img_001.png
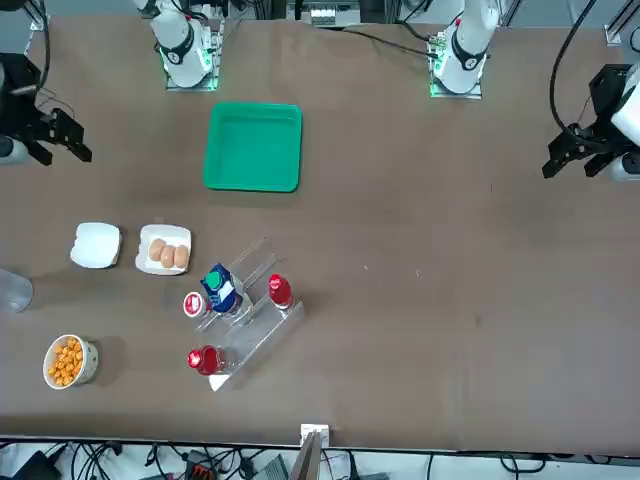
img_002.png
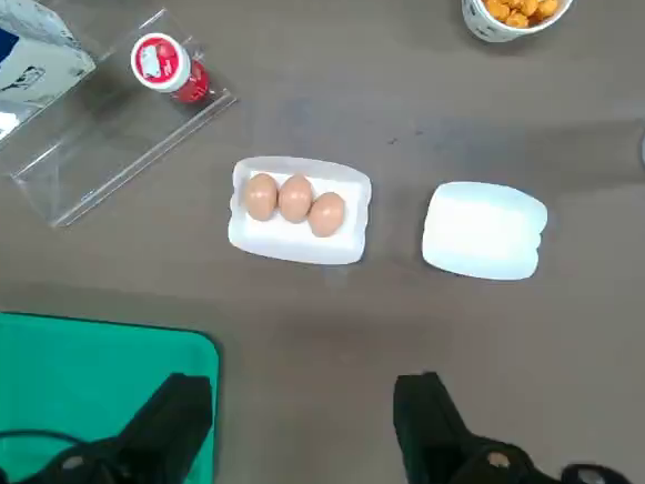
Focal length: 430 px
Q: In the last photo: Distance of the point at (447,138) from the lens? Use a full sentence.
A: The estimated depth of the point at (447,138) from the camera is 54.5 cm.
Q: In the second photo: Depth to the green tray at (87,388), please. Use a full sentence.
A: The depth at the green tray at (87,388) is 61.0 cm.
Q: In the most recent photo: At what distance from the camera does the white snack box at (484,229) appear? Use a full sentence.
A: Relative to the camera, the white snack box at (484,229) sits at a depth of 54.8 cm.
